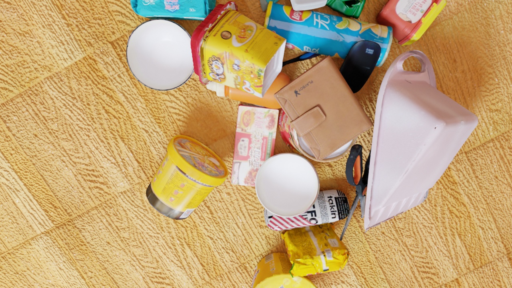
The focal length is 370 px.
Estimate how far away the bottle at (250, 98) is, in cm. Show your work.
Opposite edges: (207, 89), (289, 78)
Actual size across the view ≈ 14.8 cm
Size in pixels = √((289 - 207)² + (89 - 78)²) = 83 px
Depth = focal length × actual size / size in pixels = 370 × 14.8 / 83 = 66.0 cm
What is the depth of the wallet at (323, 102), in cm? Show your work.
Opposite edges: (302, 73), (347, 143)
Actual size across the view ≈ 13.0 cm
Size in pixels = √((347 - 302)² + (143 - 73)²) = 83 px
Depth = focal length × actual size / size in pixels = 370 × 13.0 / 83 = 58.0 cm
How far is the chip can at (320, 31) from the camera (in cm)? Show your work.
Opposite edges: (264, 22), (390, 48)
Actual size across the view ≈ 22.0 cm
Size in pixels = √((390 - 264)² + (48 - 22)²) = 129 px
Depth = focal length × actual size / size in pixels = 370 × 22.0 / 129 = 63.1 cm
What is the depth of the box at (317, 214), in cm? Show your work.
Opposite edges: (264, 217), (348, 203)
Actual size across the view ≈ 16.7 cm
Size in pixels = √((348 - 264)² + (217 - 203)²) = 85 px
Depth = focal length × actual size / size in pixels = 370 × 16.7 / 85 = 72.7 cm
